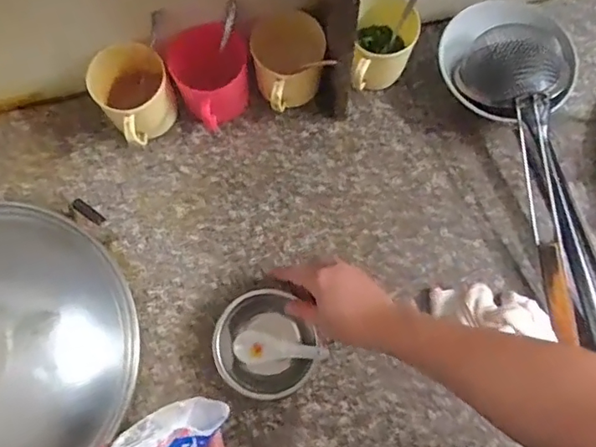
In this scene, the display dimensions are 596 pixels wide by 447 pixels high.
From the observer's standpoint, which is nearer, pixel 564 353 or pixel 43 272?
pixel 564 353

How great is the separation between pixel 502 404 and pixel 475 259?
0.951ft

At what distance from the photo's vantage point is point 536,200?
706 millimetres

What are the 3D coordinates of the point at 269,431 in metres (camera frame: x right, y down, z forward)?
(-0.035, 0.256, 0.634)

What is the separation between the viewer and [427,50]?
767 millimetres

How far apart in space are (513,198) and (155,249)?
0.49 m

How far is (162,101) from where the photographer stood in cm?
68.4

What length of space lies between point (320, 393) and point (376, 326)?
6.50 inches

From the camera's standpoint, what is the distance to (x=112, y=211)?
0.70m

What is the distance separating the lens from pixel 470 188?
27.88 inches

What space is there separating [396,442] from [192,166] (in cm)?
44.7

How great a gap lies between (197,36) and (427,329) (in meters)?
0.46

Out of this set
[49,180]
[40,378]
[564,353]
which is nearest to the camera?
[564,353]

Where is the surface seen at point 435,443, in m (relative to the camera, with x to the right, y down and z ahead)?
(0.169, 0.269, 0.631)

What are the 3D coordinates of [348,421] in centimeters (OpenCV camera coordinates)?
(6.2, 24.3, 63.3)

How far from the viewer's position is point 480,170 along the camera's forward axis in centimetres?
71.4

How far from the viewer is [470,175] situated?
713mm

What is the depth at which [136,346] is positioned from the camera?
0.63 meters

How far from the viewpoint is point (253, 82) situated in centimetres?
71.6

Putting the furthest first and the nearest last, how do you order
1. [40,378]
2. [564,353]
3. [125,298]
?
[125,298]
[40,378]
[564,353]

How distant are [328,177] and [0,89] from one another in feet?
1.51

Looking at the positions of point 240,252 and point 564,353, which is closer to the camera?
point 564,353

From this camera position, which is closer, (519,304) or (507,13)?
(519,304)
